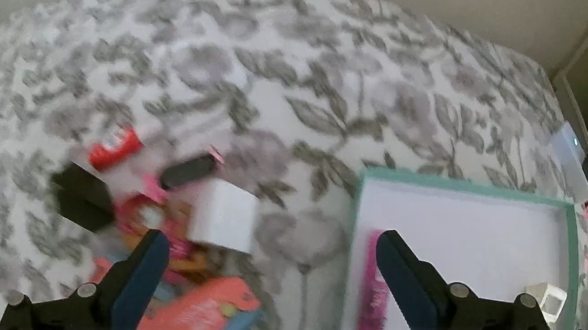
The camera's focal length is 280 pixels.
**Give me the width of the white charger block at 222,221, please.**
1.8 inches.

